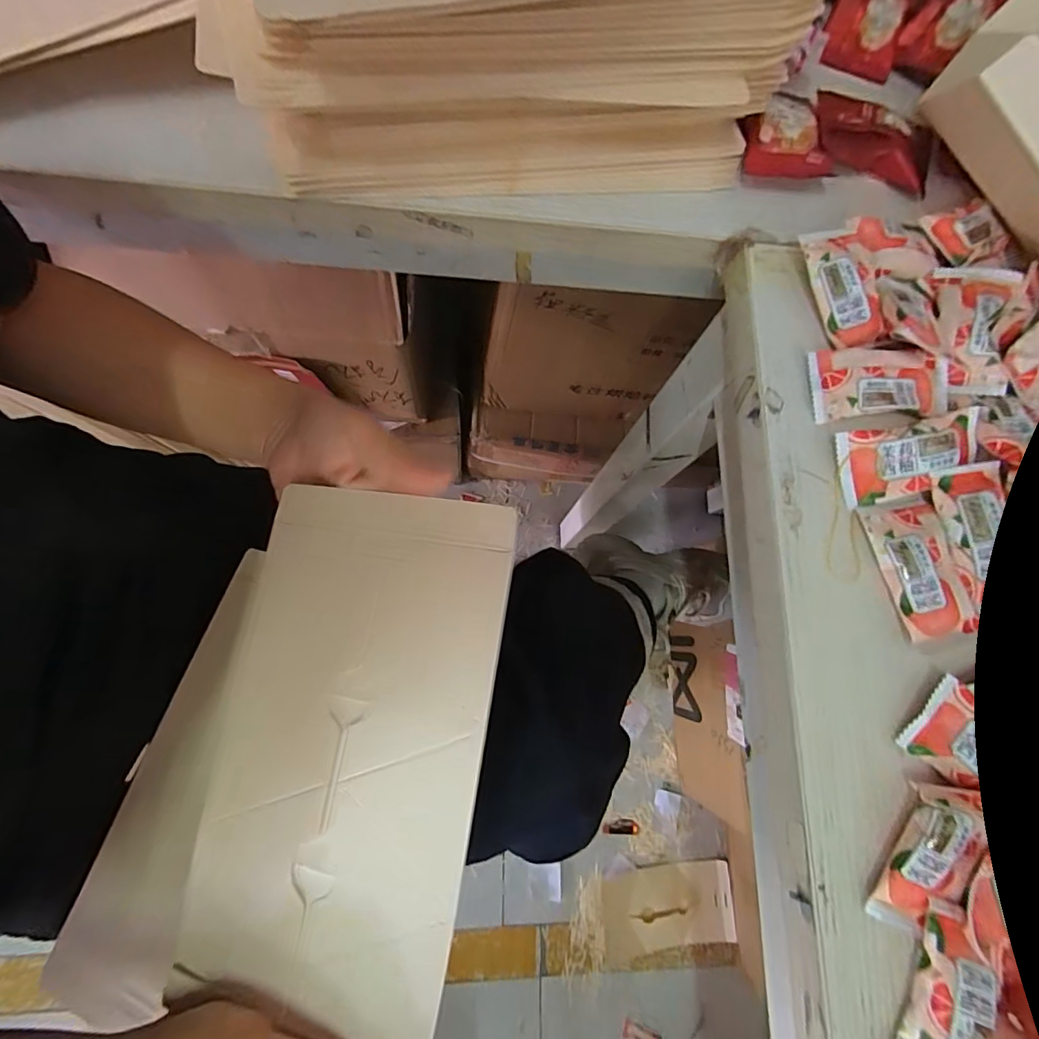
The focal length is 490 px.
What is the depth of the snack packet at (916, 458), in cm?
25.0
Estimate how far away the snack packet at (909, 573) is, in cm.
24.0
